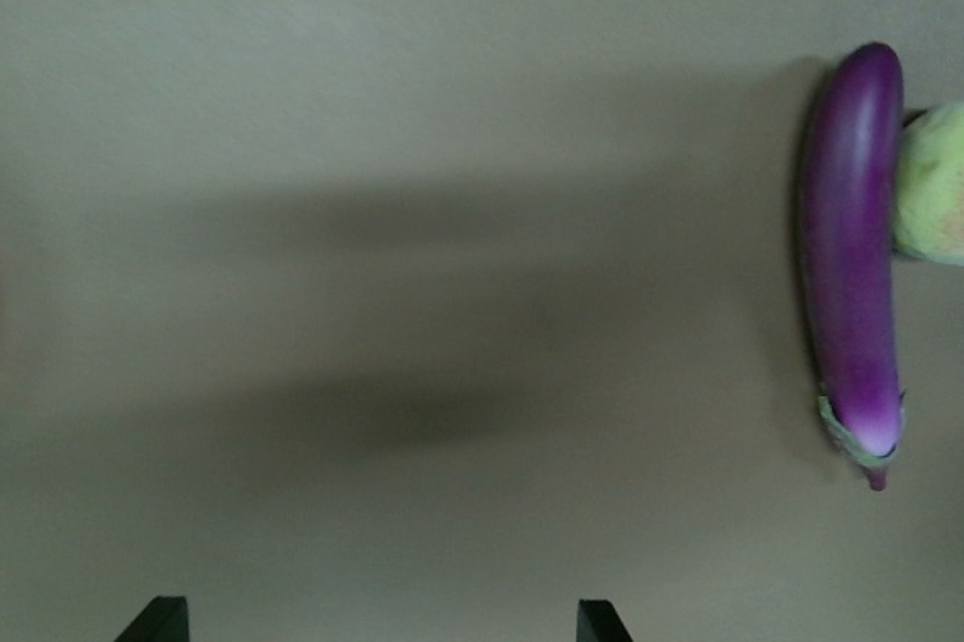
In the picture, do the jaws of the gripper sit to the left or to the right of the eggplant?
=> left
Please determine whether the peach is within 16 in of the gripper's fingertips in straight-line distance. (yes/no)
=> yes
